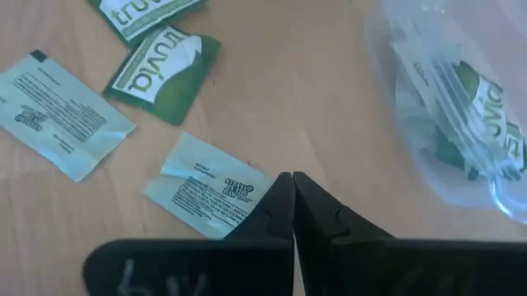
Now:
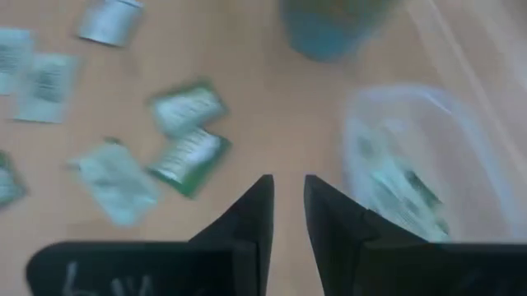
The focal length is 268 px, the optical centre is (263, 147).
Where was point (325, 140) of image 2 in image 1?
[344, 31]
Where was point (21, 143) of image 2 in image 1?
out of view
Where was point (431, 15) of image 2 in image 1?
out of view
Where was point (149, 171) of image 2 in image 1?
[104, 93]
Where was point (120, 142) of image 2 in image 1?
[48, 56]
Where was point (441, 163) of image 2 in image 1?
[484, 46]
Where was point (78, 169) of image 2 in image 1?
out of view
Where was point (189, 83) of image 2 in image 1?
out of view
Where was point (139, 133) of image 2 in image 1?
[78, 41]
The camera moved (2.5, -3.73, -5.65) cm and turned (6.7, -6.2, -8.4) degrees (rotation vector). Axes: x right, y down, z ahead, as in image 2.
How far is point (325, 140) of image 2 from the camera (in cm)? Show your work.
Same point in image 1: (344, 31)
Lens distortion: small
Corrected for the turn = (344, 31) rotated by (-6.7, 6.2, 8.4) degrees = (387, 77)
Disparity in y = 77 - 140 = -63 px
Pixels from centre = 77 - 147 = -70 px
Depth = (focal length × move down - pixels from centre × move ahead) / disparity = (268 × (-3.73) - (-70) × (-5.65)) / (-63) = (-999.64 - 395.5) / (-63) = -1395.14 / (-63) = 22.1 cm
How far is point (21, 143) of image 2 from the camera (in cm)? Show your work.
Same point in image 1: out of view, so can't triangulate
Depth ≈ 18.6 cm
